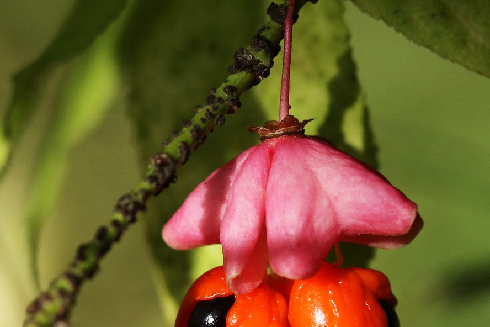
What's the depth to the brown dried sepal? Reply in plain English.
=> 4.7 centimetres.
